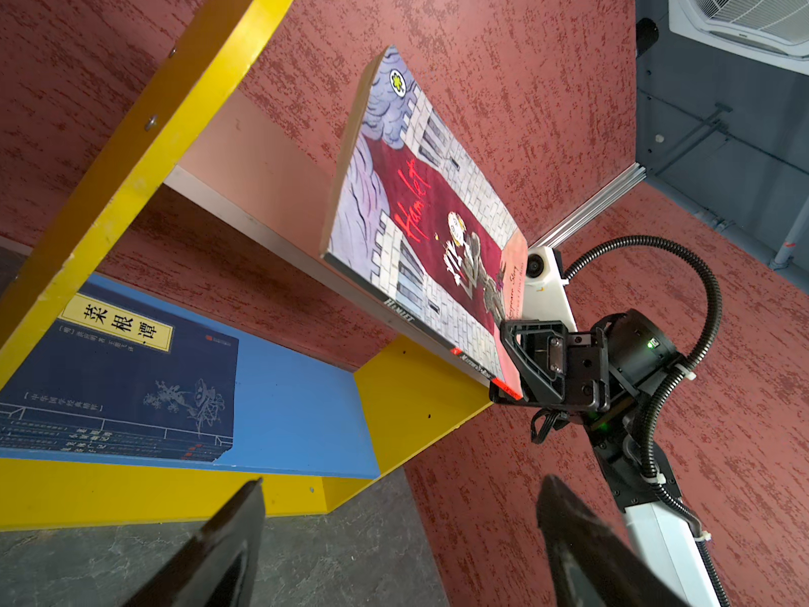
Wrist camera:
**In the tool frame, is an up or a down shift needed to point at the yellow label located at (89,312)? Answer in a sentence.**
In the end effector's frame, pointing straight at the yellow label located at (89,312) requires the gripper to move down.

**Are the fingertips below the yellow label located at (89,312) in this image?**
Yes.

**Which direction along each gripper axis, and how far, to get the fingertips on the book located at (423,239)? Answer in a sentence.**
My fingers reach the book located at (423,239) once I move 1.5 cm to the right, 3.2 cm up and 12.1 cm forward.

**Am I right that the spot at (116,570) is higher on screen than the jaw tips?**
No.

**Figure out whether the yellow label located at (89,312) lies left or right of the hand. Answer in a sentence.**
Aligning the TCP with the yellow label located at (89,312) requires a shift to the left.

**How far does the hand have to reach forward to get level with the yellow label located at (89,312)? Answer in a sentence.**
Depth-wise, along the approach, the yellow label located at (89,312) lies in front of the fingers by 22.2 cm.

